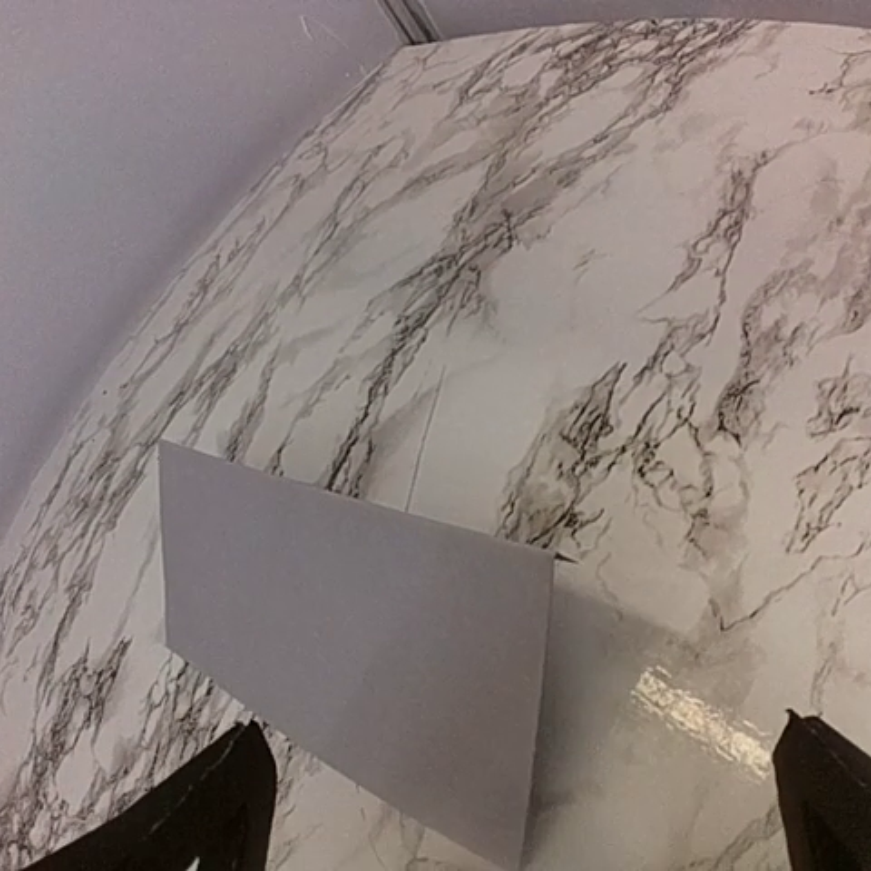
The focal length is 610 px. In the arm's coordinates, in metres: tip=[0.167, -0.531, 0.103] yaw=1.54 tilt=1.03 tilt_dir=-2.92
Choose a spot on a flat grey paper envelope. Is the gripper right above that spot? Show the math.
Flat grey paper envelope: pixel (354, 636)
Going straight down, the gripper lands at: (644, 771)
Error right in the picture ≈ -0.082 m
Error up in the picture ≈ 0.043 m
Picture right, in the arm's axes = (cos(yaw), sin(yaw)) = (cos(1.54), sin(1.54)) = (0.031, 1.000)
Picture up, in the arm's axes = (-sin(yaw), cos(yaw)) = (-1.000, 0.031)
Move = error right × picture right + error up × picture up = -0.082 × (0.031, 1.000) + 0.043 × (-1.000, 0.031) = (-0.046, -0.081) m
New position = tip + move = (0.167, -0.531) + (-0.046, -0.081) = (0.121, -0.612) m
Length of the move = √((-0.046)² + (-0.081)²) = 0.093 m
Lined up (within 0.02 m)? 0.093 ≥ 0.02, so no
